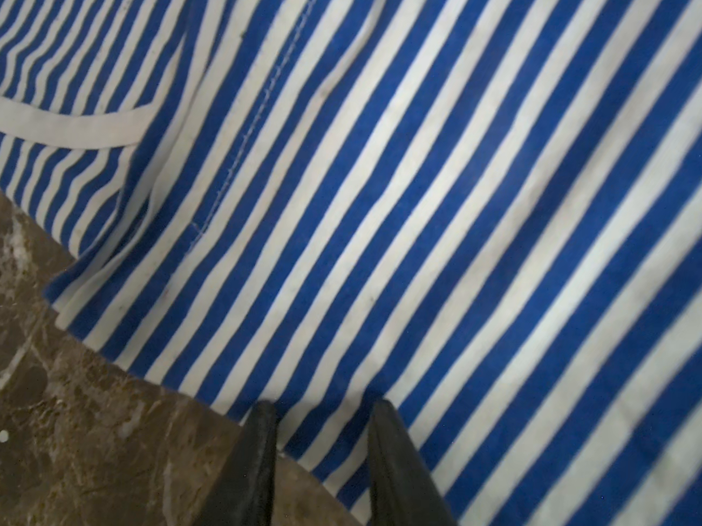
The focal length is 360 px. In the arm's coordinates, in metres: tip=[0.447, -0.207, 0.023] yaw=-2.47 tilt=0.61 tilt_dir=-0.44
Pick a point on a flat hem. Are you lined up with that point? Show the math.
Flat hem: pixel (313, 440)
Where the gripper would land, going straight down: (328, 408)
Gap right in the image ≈ -0.005 m
Gap up in the image ≈ -0.009 m
Image right, in the arm's axes = (cos(yaw), sin(yaw)) = (cos(-2.47), sin(-2.47)) = (-0.783, -0.622)
Image up, in the arm's axes = (-sin(yaw), cos(yaw)) = (0.622, -0.783)
Move = gap right × image right + gap up × image up = -0.005 × (-0.783, -0.622) + (-0.009) × (0.622, -0.783) = (-0.002, 0.010) m
New position = tip + move = (0.447, -0.207) + (-0.002, 0.010) = (0.445, -0.197) m
Length of the move = √((-0.002)² + 0.010²) = 0.010 m
Lined up (within 0.02 m)? 0.010 < 0.02, so yes
